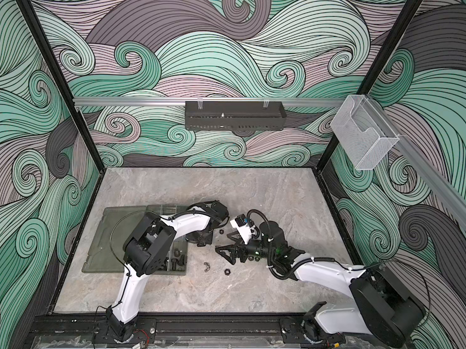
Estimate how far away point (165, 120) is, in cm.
106.9
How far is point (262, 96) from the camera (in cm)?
96.8
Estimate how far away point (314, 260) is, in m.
0.576
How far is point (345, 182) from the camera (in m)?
1.071
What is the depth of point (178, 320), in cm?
77.9
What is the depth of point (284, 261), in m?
0.648
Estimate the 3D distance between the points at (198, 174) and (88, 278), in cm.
67.1
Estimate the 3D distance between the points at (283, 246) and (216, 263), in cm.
30.8
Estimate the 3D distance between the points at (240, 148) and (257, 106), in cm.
26.8
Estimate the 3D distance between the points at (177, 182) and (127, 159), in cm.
31.2
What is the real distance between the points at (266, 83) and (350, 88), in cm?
35.0
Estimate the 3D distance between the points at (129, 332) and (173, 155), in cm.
80.5
